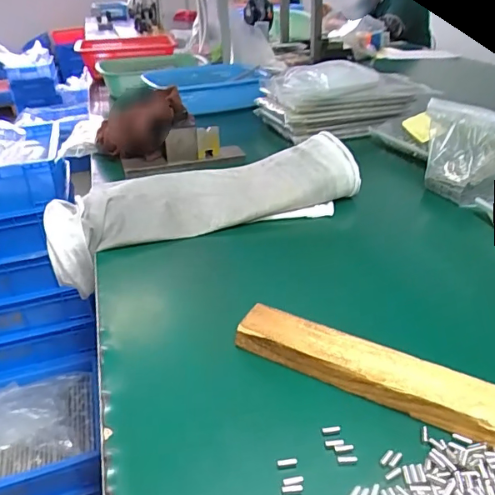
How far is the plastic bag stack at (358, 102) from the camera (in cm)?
94.0
